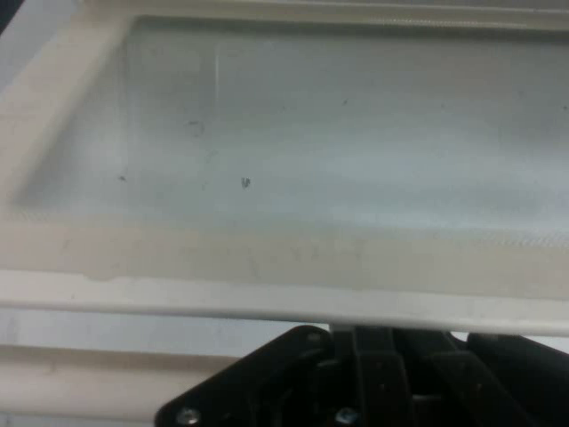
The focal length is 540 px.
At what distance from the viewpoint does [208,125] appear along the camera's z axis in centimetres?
33.6

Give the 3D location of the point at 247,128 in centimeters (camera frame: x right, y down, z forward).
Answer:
(-2.3, -5.3, 33.5)

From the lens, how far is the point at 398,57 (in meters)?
0.354

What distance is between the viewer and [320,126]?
335mm

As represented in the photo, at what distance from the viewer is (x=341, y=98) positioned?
343mm

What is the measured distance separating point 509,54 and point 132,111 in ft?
0.805

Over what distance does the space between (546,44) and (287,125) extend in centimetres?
17.9

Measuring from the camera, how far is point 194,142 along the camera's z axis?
332mm

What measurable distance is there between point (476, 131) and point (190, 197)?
17.9 cm

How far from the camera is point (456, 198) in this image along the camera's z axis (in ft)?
1.034

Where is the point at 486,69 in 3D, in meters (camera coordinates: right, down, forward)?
(0.130, -0.092, 0.349)

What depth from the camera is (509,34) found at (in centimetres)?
35.7

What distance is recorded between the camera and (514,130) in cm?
33.2

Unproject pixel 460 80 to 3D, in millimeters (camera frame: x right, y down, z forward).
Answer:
(112, -85, 346)

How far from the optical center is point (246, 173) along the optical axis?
32.3 cm

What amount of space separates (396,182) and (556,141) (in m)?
0.101

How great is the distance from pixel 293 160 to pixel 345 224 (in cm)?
5.1

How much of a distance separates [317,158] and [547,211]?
0.135 metres
